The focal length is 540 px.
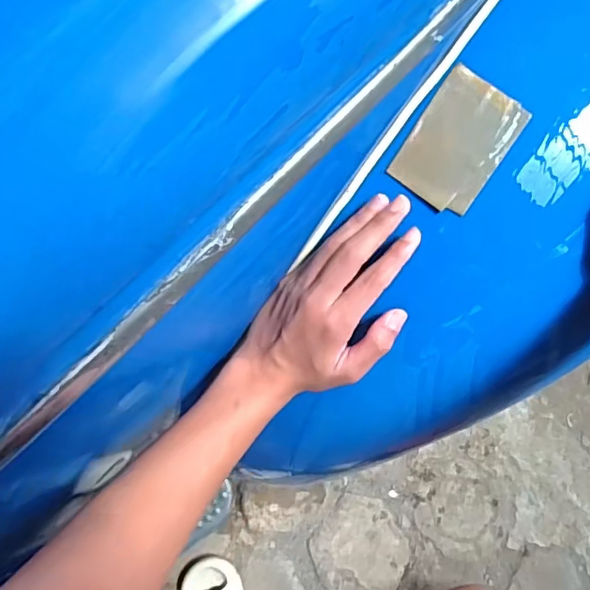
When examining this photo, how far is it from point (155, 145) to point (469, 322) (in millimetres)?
254

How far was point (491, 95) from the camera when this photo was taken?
1.192 feet

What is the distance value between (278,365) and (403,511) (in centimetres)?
74.5

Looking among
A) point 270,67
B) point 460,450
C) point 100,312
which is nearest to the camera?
point 270,67

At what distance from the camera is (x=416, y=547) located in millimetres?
1004

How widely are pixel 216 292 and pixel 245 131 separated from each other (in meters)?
0.113

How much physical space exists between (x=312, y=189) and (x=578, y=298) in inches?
8.53

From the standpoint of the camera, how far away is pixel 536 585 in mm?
956

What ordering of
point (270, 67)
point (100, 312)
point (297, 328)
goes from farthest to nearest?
point (297, 328)
point (100, 312)
point (270, 67)

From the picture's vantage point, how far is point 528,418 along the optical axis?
100.4 cm

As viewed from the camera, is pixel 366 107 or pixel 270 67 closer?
pixel 270 67

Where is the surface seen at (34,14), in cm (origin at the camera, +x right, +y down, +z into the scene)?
(-10.3, -11.4, 24.5)

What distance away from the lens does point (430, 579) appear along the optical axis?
991 millimetres

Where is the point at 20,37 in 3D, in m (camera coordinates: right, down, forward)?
(-0.108, -0.104, 0.244)

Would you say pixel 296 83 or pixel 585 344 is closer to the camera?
pixel 296 83

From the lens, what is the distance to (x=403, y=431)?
0.475 metres

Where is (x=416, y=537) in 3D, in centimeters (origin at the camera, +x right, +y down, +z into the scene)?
(23.8, 46.6, 100.6)

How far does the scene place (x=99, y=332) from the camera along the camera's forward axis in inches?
12.33

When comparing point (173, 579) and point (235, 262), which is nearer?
point (235, 262)

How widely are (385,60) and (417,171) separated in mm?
83

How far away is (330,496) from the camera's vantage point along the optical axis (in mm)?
1041

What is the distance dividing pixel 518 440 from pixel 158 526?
85.8cm

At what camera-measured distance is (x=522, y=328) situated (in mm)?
400
